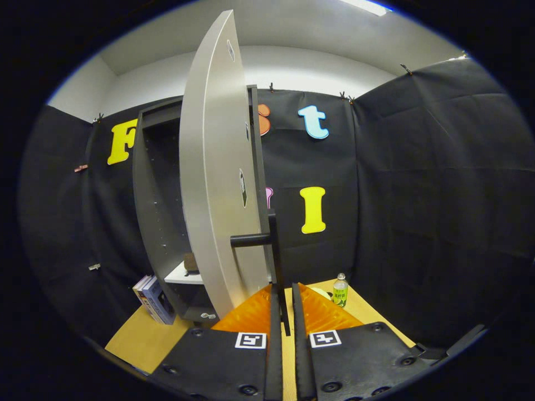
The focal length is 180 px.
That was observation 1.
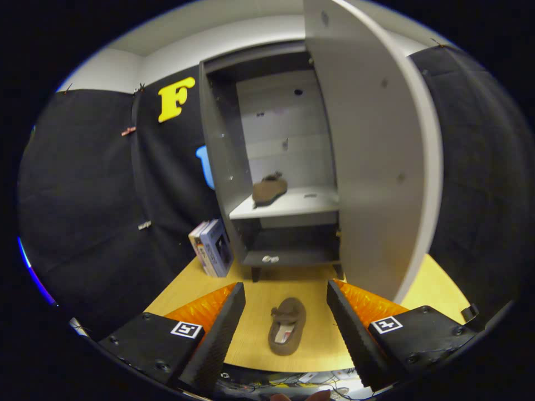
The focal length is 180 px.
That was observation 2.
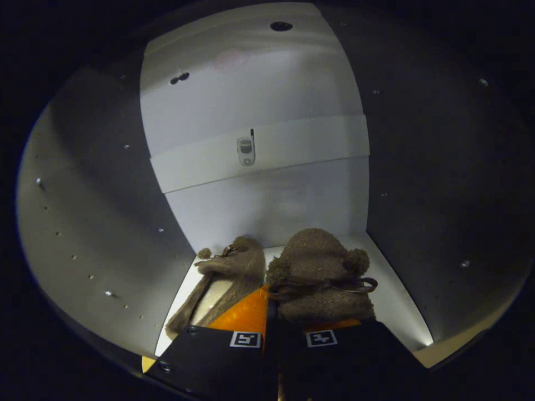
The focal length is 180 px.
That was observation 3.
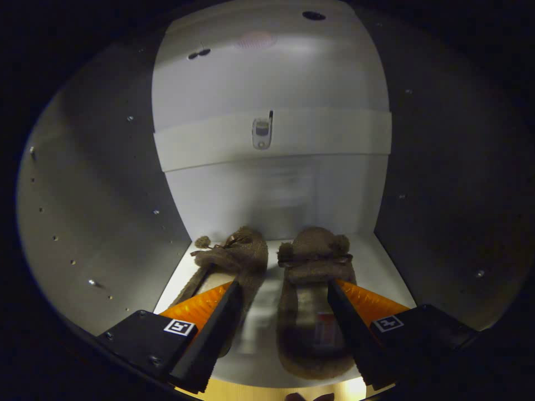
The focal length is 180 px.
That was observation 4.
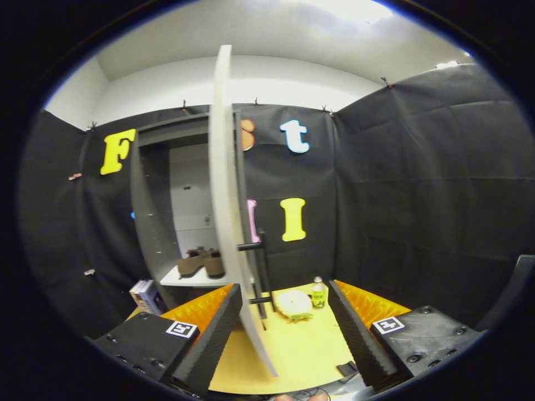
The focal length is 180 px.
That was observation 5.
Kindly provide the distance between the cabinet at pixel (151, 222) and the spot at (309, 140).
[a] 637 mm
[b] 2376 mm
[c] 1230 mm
[c]
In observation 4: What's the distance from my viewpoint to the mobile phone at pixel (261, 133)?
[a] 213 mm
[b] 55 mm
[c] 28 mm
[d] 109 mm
[a]
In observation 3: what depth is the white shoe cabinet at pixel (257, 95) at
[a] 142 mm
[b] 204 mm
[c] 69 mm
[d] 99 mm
[b]
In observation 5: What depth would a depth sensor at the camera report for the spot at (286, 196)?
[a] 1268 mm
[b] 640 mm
[a]
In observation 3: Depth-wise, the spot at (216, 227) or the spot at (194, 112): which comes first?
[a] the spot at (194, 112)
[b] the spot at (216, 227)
[a]
